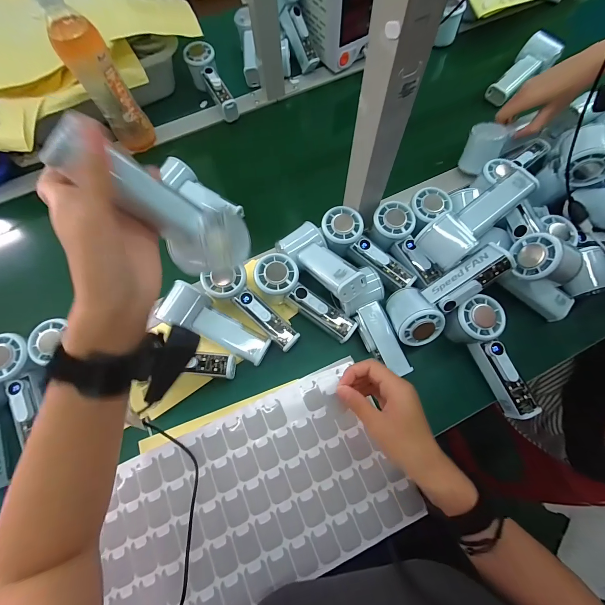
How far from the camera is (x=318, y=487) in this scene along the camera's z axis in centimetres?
34.5

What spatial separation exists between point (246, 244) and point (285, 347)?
15.3cm

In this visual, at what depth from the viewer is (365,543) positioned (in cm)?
32.7

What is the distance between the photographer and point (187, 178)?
18.79 inches

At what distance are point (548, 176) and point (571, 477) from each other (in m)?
0.577

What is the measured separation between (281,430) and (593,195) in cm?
52.1

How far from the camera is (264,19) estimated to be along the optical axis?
1.529ft

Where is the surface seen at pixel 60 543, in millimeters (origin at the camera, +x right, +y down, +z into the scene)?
(-185, 185, 224)

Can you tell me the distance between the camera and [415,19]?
215 millimetres

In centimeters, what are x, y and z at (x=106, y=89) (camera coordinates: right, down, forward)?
(-29.3, -32.0, 43.9)

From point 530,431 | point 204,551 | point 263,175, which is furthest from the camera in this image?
point 263,175

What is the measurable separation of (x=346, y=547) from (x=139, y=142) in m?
0.681

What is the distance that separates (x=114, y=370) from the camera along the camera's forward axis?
0.222 metres

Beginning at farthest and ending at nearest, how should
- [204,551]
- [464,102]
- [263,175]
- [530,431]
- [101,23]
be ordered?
1. [263,175]
2. [464,102]
3. [530,431]
4. [101,23]
5. [204,551]

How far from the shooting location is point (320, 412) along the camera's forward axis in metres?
0.373

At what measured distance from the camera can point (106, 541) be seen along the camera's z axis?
12.98 inches

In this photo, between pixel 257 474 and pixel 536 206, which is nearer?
pixel 257 474

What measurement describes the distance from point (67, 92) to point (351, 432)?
0.666m

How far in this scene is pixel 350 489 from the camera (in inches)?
13.55

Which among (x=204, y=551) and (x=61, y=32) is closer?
(x=204, y=551)

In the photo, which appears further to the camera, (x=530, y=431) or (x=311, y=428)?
(x=530, y=431)

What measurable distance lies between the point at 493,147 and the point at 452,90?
12.49 inches

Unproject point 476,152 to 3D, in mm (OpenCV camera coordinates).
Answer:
(272, -235, 458)
